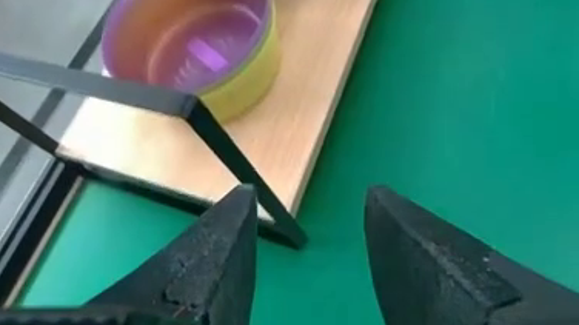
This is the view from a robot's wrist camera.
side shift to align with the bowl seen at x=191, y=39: Left: 6.8 cm.
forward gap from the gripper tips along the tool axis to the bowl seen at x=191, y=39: 28.0 cm.
